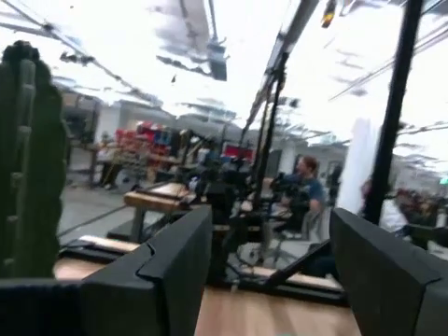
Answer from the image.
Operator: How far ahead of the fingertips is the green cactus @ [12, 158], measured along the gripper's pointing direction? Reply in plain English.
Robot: Roughly 110 millimetres ahead of the tips.
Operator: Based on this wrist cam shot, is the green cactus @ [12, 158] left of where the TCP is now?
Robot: Yes
